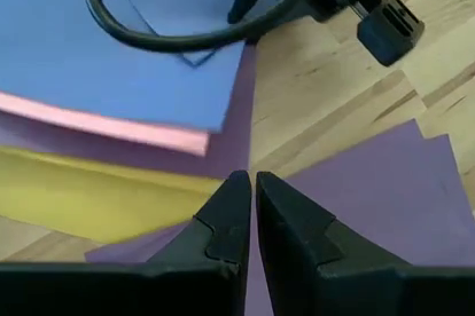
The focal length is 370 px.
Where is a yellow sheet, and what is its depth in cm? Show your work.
Position in the image: (98, 200)
Edge pixels: (36, 224), (47, 155)
Apparent span = √((47 - 36)² + (224 - 155)²) = 70 px
Real span ≈ 5.2 cm
Depth = focal length × real span / apparent span = 370 × 5.2 / 70 = 27.5 cm
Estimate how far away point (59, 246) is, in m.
0.274
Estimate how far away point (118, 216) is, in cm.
28.0
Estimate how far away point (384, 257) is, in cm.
6.0
